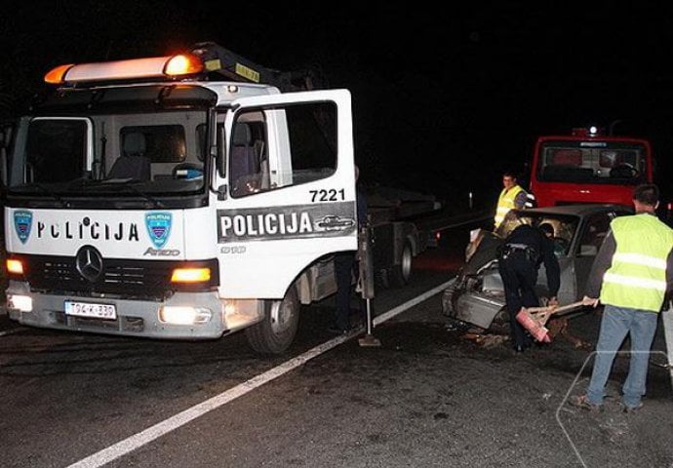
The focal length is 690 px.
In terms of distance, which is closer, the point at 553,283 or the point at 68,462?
the point at 68,462

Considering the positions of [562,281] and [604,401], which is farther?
[562,281]

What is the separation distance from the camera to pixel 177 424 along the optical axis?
4.86 meters

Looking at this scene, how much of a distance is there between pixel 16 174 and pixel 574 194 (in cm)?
914

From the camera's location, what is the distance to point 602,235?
26.4ft

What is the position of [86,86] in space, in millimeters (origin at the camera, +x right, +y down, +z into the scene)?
(-2294, -1355, 6359)

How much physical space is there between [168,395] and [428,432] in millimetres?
2105

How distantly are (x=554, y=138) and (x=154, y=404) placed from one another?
32.0 ft

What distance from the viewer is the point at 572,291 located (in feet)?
23.8

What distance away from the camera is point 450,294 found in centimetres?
732

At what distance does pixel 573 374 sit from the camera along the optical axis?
19.9 feet

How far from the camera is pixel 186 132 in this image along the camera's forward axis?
6.81 m

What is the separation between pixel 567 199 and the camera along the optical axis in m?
12.1

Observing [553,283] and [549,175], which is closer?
[553,283]

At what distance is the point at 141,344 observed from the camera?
7.02m

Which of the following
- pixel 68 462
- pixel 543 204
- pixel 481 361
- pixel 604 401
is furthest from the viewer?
pixel 543 204

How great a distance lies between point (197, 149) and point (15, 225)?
1759mm

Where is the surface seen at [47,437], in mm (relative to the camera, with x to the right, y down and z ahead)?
(-1930, 1357, 4629)

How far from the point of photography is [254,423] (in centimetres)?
488

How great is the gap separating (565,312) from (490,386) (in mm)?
1706

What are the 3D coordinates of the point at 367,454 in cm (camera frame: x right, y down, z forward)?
(19, 139, 438)

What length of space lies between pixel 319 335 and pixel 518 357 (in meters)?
2.08

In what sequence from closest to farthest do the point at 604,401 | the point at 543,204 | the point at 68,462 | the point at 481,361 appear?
the point at 68,462, the point at 604,401, the point at 481,361, the point at 543,204
